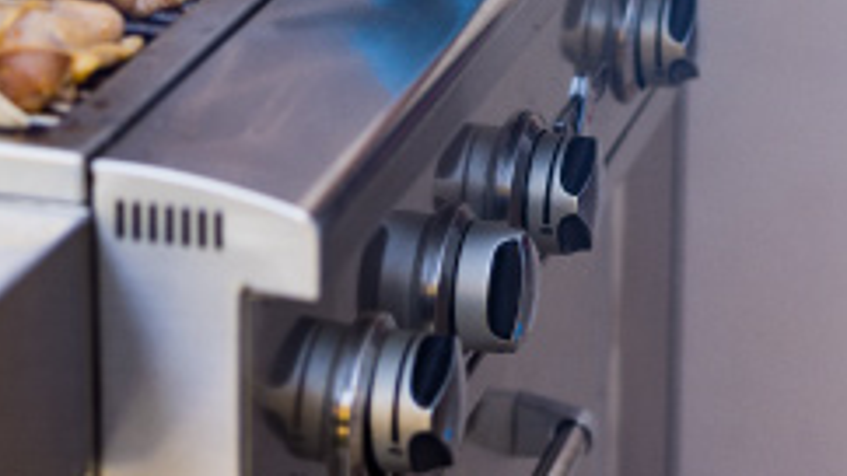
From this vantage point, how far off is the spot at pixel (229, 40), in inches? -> Looks like 58 in.
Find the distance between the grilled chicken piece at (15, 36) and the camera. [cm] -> Somewhere near 145 cm.
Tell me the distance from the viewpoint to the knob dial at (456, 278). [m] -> It's roughly 1.50 m from the lens.
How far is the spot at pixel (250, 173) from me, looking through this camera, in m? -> Around 1.36 m.
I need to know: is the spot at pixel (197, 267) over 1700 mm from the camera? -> No.
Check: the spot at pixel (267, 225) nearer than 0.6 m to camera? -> No.
